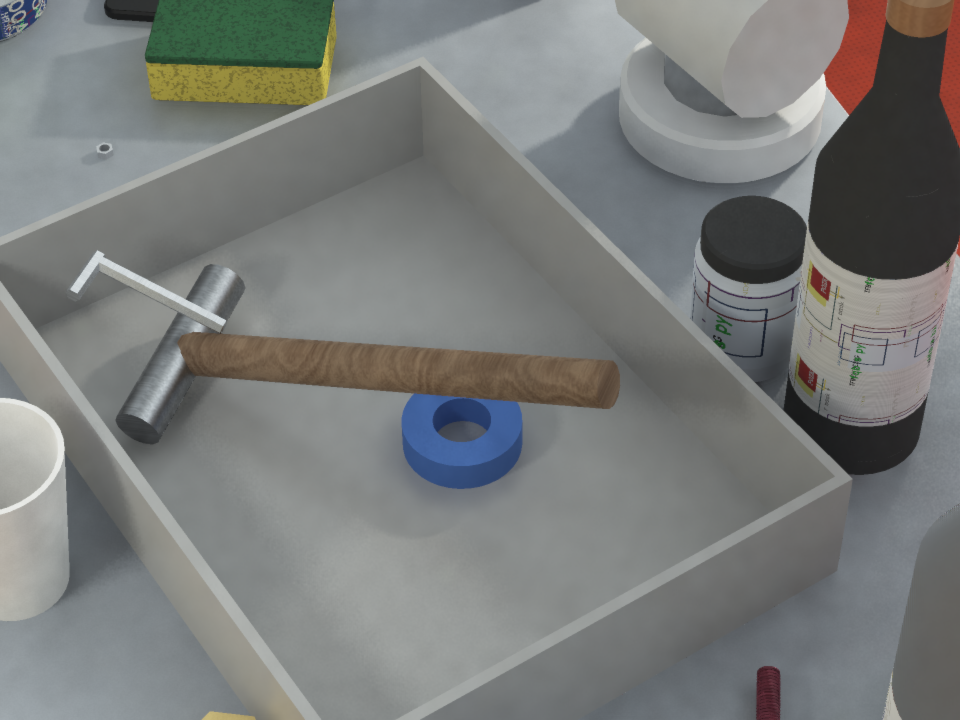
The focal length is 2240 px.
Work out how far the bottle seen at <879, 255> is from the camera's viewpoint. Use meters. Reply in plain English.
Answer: About 1.10 m from the camera.
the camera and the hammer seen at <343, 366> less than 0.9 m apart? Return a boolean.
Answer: False
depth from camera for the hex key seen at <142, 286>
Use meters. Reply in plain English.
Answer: That's 1.23 m.
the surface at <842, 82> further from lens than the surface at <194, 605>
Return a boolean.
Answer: True
